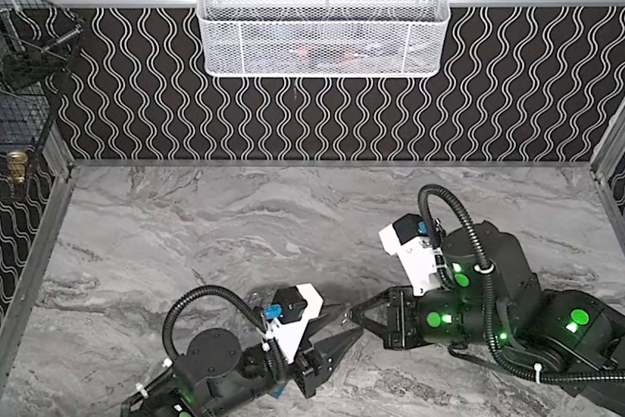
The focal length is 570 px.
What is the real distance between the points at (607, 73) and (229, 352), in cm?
92.5
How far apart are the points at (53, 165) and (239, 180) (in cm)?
41.3
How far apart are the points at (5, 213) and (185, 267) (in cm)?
34.3
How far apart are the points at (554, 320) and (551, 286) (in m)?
0.578
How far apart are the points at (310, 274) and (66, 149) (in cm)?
61.3
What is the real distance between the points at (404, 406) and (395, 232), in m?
0.382
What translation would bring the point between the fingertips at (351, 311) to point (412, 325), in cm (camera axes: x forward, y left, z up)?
-8.6, -5.8, -0.2
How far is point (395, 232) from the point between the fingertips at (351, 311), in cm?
11.8
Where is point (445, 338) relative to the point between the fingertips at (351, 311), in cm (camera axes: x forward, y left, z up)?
-10.2, -8.9, -1.3
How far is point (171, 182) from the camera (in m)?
1.192
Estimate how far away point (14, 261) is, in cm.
107.9
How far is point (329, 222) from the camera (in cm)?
112.7
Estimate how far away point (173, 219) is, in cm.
113.2
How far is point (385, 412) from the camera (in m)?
0.888
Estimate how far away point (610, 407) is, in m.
0.478
